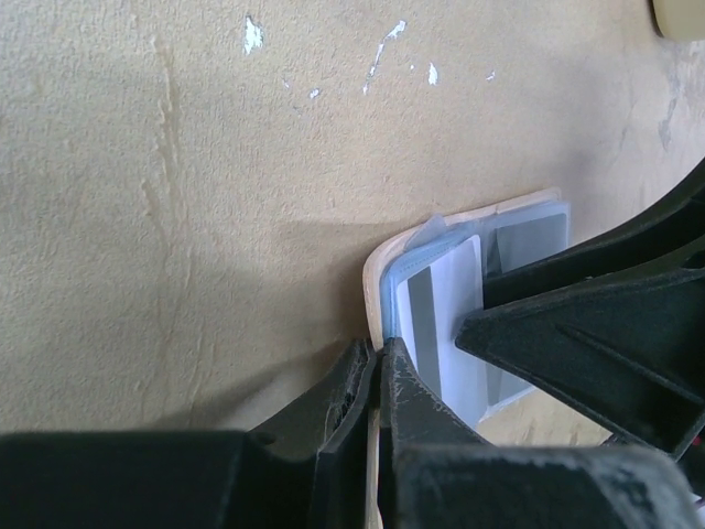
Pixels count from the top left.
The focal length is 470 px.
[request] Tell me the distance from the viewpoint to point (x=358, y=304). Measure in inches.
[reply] Point (x=358, y=304) sits about 6.5 in away.
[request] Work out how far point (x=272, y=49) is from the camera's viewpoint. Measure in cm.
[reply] It's 13.0 cm away.
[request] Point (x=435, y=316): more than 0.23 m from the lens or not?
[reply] no
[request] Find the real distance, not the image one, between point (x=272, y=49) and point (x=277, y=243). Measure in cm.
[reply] About 5.3 cm.
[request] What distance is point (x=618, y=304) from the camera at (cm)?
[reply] I'd estimate 14.2 cm.
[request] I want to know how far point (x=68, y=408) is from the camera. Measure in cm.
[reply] 11.4 cm or so.
